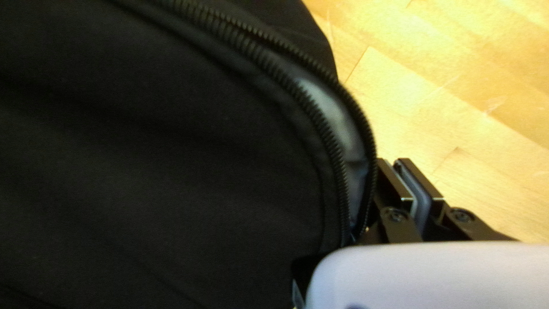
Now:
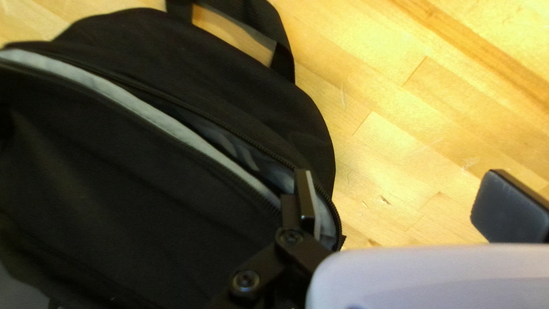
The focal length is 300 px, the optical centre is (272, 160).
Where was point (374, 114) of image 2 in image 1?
[371, 50]
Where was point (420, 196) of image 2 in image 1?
[433, 156]
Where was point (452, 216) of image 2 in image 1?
[473, 177]
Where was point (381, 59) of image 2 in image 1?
out of view
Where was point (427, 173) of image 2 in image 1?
[441, 124]
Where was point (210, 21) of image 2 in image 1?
out of view
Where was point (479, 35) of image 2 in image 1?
out of view
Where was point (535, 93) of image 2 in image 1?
out of view
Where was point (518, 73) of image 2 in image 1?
out of view
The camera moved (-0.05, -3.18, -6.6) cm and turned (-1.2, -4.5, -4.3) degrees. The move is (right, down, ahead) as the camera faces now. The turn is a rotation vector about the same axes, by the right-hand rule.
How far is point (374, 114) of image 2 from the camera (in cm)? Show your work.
Match in image 1: (371, 50)
Lens distortion: small
With the camera's turn undone = (371, 50) rotated by (1.2, 4.5, 4.3) degrees = (407, 48)
Disparity in y = 48 - 114 = -66 px
Pixels from centre = 48 - 160 = -112 px
Depth = (focal length × move down - pixels from centre × move ahead) / disparity = (300 × (-3.18) - (-112) × (-6.6)) / (-66) = (-954 - 739.2) / (-66) = -1693.2 / (-66) = 25.7 cm
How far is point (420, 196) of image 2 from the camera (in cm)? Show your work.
Match in image 1: (433, 156)
Lens distortion: small
With the camera's turn undone = (433, 156) rotated by (1.2, 4.5, 4.3) degrees = (465, 163)
Disparity in x = 465 - 420 = 45 px
Pixels from centre = 465 - 272 = 193 px
Depth = (focal length × move right - pixels from centre × move ahead) / disparity = (300 × (-0.05) - 193 × (-6.6)) / 45 = (-15 - (-1273.8)) / 45 = 1258.8 / 45 = 28.0 cm
